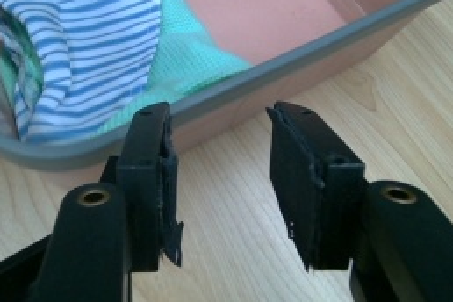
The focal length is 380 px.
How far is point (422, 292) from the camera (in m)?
0.05
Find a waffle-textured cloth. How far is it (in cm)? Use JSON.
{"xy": [194, 64], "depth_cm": 21.5}
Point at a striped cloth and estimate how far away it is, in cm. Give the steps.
Position in the image: (74, 14)
Edges: (13, 63), (161, 17)
Apparent size = sqrt((161 - 13)^2 + (63 - 17)^2) = 155 px
Actual size ≈ 8.7 cm
Distance from the camera = focal length * actual size / apparent size = 380 * 8.7 / 155 = 21.3 cm
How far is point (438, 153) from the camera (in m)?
0.25
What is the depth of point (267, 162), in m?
0.23
